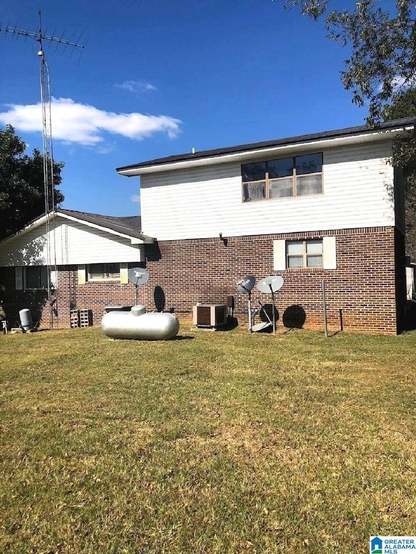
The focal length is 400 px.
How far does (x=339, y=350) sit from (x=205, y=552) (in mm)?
7596

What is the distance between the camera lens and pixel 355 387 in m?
6.55

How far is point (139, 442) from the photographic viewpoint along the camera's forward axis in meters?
4.53

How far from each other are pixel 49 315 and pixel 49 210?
4972 millimetres

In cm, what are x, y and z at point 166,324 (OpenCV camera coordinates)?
(-113, 128, 1088)

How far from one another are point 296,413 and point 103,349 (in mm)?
6310

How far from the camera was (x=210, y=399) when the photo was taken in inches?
238

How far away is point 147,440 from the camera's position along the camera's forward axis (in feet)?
15.0

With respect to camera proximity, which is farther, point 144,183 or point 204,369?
point 144,183

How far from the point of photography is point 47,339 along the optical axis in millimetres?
12852

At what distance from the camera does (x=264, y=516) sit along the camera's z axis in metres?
3.18

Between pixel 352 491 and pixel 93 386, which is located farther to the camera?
pixel 93 386

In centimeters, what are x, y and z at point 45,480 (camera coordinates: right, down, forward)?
(-151, 190, 376)

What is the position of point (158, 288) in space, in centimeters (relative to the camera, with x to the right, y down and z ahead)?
(-189, 42, 1540)

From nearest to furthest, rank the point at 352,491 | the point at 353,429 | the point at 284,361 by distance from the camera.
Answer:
the point at 352,491
the point at 353,429
the point at 284,361

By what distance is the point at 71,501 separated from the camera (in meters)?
3.41

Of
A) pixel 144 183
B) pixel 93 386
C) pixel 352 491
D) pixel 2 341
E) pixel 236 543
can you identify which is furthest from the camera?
pixel 144 183

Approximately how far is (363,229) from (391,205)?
1.03 meters

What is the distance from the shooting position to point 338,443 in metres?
4.41

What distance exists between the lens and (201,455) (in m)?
4.20

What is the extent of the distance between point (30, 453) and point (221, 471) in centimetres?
208

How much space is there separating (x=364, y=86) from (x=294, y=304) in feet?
22.7
